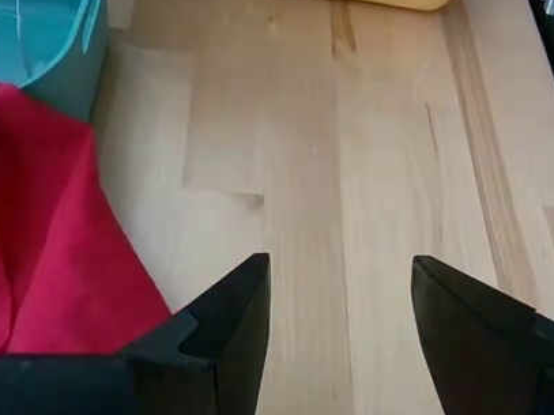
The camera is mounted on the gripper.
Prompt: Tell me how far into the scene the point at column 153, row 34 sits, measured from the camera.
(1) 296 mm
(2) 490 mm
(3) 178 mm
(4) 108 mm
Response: (1)

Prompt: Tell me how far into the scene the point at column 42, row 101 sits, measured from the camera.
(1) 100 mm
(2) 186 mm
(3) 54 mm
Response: (2)

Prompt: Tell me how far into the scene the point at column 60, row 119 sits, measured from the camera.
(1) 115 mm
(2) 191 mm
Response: (2)

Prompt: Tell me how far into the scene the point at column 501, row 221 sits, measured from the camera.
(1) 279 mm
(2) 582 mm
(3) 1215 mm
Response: (1)

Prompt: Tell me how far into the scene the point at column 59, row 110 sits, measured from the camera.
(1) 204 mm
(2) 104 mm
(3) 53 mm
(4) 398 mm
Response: (1)

